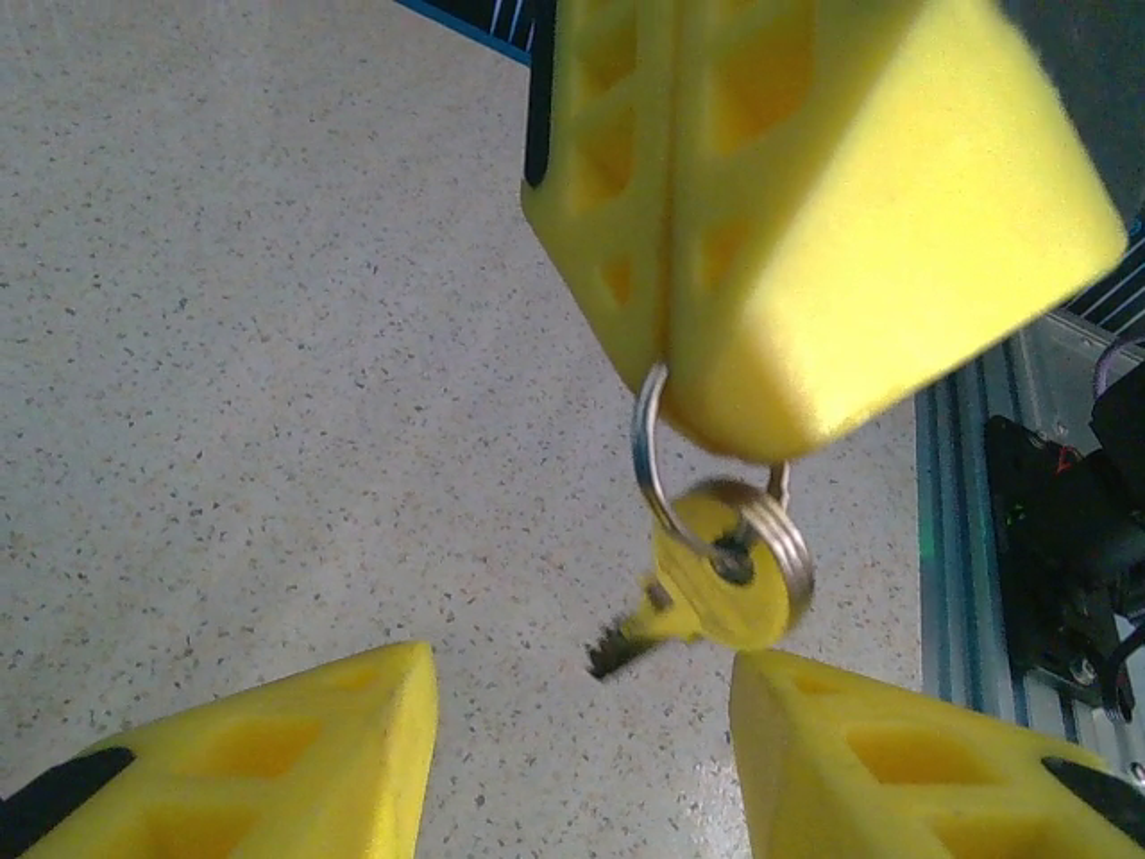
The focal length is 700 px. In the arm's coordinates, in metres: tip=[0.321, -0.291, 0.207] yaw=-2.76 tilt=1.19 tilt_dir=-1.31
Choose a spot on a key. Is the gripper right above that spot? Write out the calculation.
Key: pixel (725, 509)
Spot straight below the gripper: (581, 684)
Error right in the picture ≈ 0.007 m
Error up in the picture ≈ 0.010 m
Picture right, in the arm's axes = (cos(yaw), sin(yaw)) = (cos(-2.76), sin(-2.76)) = (-0.928, -0.372)
Picture up, in the arm's axes = (-sin(yaw), cos(yaw)) = (0.372, -0.928)
Move = error right × picture right + error up × picture up = 0.007 × (-0.928, -0.372) + 0.010 × (0.372, -0.928) = (-0.003, -0.012) m
Goal = tip + move = (0.321, -0.291) + (-0.003, -0.012) = (0.318, -0.303) m
Length of the move = √((-0.003)² + (-0.012)²) = 0.012 m
Lined up (within 0.02 m)? 0.012 < 0.02, so yes
